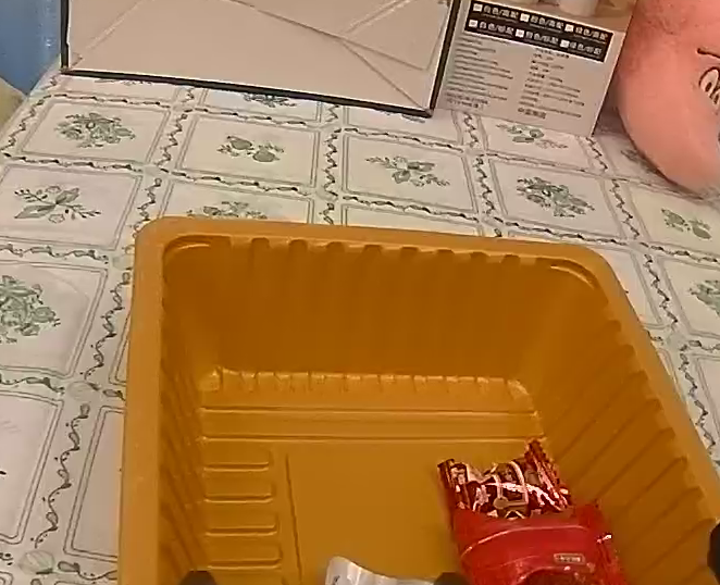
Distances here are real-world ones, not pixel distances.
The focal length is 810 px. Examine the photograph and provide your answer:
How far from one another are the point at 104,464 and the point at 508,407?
189 mm

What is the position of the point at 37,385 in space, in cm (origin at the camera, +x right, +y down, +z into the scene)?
(-14.2, 3.9, 33.7)

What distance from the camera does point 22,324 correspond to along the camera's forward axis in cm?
36.3

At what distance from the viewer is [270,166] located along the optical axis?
0.503 m

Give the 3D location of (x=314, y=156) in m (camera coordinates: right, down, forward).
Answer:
(-0.029, -0.089, 0.521)

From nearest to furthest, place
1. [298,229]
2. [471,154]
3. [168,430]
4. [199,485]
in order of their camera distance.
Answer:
[168,430] < [199,485] < [298,229] < [471,154]

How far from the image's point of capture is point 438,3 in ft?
1.772

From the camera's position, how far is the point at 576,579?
0.280 m

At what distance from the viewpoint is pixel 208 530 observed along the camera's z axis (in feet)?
0.985

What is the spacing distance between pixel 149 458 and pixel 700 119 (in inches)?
19.86

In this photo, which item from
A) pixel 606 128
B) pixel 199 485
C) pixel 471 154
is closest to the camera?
pixel 199 485

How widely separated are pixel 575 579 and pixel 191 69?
0.436 m

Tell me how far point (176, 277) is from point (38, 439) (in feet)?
0.294

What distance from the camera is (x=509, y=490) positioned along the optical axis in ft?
1.057

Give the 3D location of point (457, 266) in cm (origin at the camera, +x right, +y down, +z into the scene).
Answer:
(4.3, -1.2, 36.3)

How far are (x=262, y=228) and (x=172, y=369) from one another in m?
0.077

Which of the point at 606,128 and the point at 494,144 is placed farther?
the point at 606,128

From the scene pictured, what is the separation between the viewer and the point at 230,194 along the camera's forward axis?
47.2 centimetres

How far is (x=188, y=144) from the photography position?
0.508 m

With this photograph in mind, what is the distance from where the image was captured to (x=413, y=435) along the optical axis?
1.171 feet

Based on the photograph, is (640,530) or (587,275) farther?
(587,275)

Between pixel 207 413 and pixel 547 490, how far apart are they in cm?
14.9

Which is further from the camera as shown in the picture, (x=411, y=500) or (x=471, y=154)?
(x=471, y=154)
